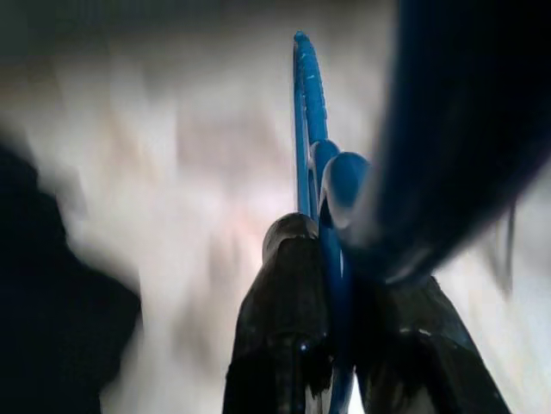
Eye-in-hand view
Looking at this photo, is the point at (x=139, y=138) farther from the camera than the point at (x=493, y=154)? True or false?
True
I'd like the distance from the camera to the point at (x=229, y=238).
The point at (x=229, y=238) sits about 76.6 cm away.
For this image, determine the depth of the point at (x=448, y=65).
Around 5.5 cm.
Work out which of the point at (x=309, y=136) and the point at (x=106, y=122) is closer to the camera.
The point at (x=309, y=136), it seems.
Less than 60 cm from the camera: is that where the point at (x=239, y=98) is? True or false?
False
What's the straight distance from the point at (x=448, y=65) over to the point at (x=106, y=122)?
Somewhere around 94.6 cm.
